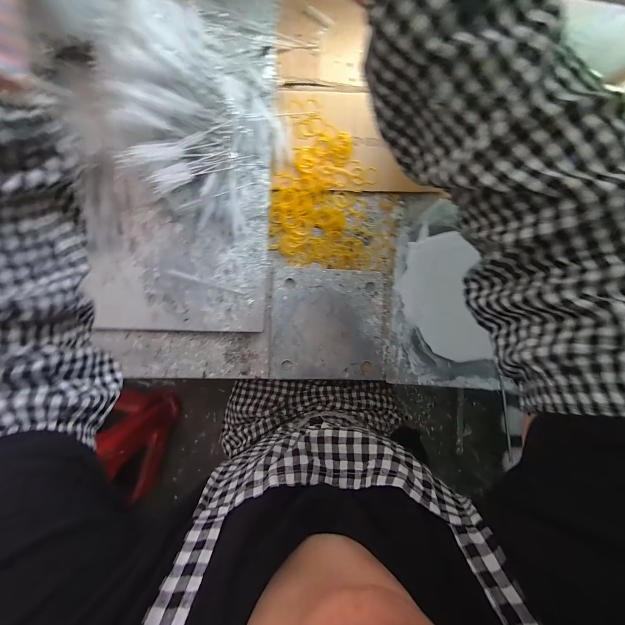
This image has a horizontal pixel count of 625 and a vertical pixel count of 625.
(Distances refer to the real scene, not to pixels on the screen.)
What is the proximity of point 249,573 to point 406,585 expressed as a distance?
0.334 feet

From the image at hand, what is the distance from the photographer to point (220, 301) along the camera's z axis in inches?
17.55

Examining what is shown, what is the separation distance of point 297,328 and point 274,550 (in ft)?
1.01

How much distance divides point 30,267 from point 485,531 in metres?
0.38

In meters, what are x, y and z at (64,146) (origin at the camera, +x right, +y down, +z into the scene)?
(-0.171, -0.114, 0.189)

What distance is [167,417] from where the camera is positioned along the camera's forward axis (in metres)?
0.97

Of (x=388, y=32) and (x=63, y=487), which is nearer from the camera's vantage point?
(x=388, y=32)

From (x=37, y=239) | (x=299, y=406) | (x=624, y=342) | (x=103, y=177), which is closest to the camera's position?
(x=624, y=342)

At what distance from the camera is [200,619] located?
6.22 inches

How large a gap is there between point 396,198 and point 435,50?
0.36 meters

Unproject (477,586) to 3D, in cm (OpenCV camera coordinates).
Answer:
(9.8, 16.2, 16.2)

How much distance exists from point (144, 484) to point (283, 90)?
113.7 centimetres

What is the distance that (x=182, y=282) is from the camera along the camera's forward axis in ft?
1.44

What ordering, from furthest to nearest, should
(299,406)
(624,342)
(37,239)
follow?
(299,406) → (37,239) → (624,342)

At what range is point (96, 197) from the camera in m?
0.40

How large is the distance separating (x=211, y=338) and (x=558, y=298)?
17.04 inches

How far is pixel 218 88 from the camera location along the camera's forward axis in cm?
37.9

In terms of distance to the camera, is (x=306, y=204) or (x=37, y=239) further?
(x=306, y=204)

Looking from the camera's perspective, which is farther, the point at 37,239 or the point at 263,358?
the point at 263,358

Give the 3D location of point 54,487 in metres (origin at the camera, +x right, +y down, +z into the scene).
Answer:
(-0.191, 0.130, 0.203)

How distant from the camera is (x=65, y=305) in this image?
22.4cm

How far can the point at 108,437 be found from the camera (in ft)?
2.52

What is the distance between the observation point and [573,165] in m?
0.15
